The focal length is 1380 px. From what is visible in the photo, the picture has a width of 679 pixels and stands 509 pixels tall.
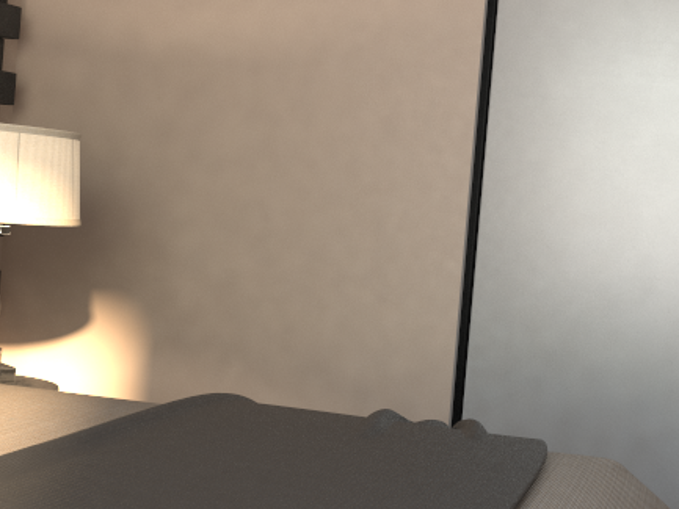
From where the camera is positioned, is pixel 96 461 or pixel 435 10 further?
pixel 435 10

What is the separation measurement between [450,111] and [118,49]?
1.07 metres

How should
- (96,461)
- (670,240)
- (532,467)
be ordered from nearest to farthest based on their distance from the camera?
1. (96,461)
2. (532,467)
3. (670,240)

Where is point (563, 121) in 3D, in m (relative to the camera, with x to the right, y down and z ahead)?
(0.67, -0.40, 4.13)

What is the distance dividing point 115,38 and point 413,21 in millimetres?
949

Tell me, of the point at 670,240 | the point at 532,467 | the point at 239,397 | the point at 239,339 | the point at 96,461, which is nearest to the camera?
the point at 96,461

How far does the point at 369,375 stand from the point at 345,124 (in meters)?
0.77

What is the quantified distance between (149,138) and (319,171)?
0.55 metres

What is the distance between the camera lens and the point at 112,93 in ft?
14.7

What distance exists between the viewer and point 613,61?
13.4 feet

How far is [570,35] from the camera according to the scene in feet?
13.5

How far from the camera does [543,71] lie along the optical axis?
4145mm

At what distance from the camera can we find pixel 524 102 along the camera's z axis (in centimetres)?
416

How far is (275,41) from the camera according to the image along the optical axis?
4.33 metres

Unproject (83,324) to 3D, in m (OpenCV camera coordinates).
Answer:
(-0.78, 0.22, 4.53)

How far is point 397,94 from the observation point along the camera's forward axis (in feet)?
13.9

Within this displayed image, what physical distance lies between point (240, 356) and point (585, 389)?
1072mm

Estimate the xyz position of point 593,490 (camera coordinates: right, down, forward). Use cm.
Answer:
(39, 37, 213)

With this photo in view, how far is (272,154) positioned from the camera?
4.34m

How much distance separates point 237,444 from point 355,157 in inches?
91.4

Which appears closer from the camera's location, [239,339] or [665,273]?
[665,273]

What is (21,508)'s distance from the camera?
156cm

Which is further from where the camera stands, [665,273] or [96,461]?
[665,273]
